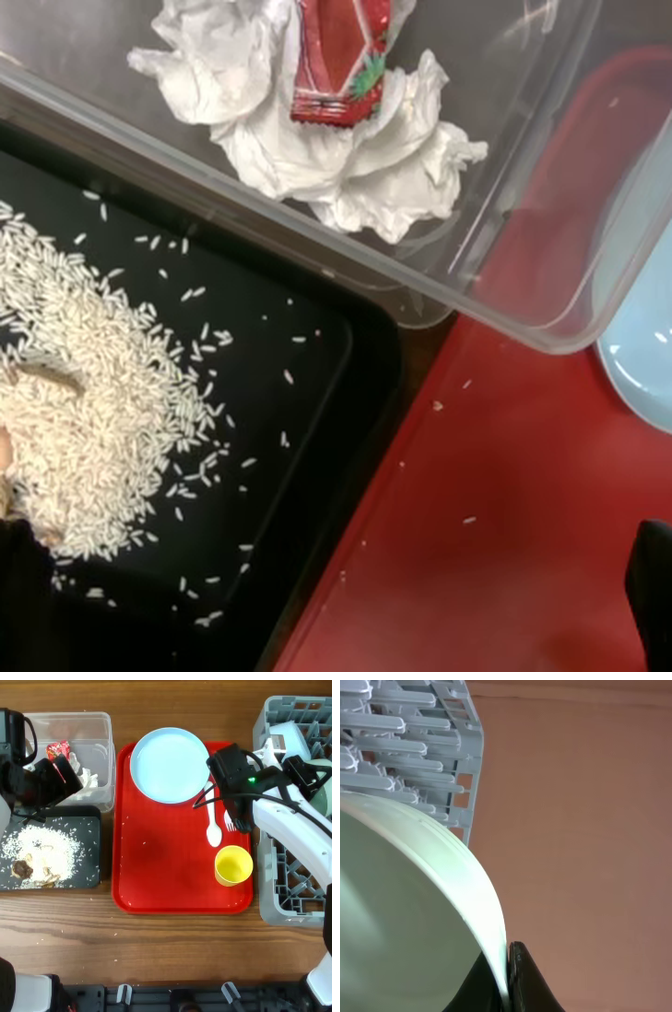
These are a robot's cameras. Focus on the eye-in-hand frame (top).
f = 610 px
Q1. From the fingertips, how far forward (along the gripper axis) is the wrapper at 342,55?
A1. 16.1 cm

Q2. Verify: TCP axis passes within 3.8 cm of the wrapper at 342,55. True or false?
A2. False

